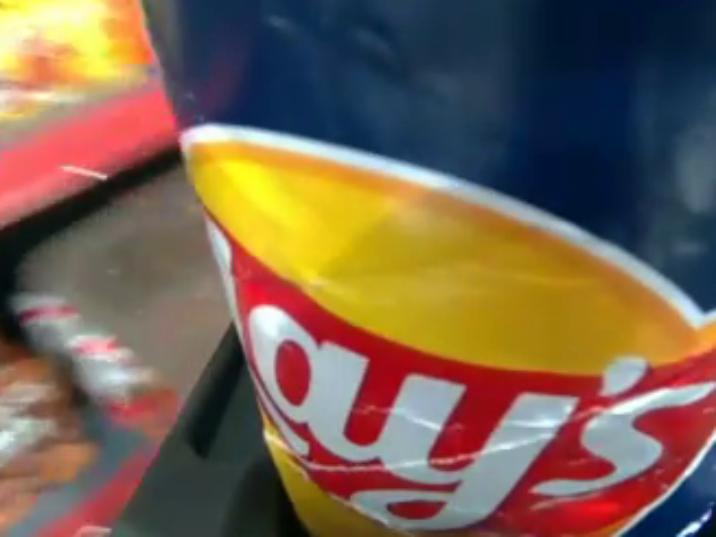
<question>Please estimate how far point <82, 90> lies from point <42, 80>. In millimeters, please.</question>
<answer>27 millimeters</answer>
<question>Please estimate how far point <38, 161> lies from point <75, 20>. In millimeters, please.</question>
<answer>96 millimeters</answer>
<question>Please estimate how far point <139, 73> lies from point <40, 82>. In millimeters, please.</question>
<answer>68 millimeters</answer>
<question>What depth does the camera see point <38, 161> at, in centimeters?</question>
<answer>48.2 centimeters</answer>
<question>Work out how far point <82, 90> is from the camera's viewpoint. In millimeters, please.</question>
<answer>507 millimeters</answer>
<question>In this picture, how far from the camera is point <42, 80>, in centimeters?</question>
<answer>48.6 centimeters</answer>
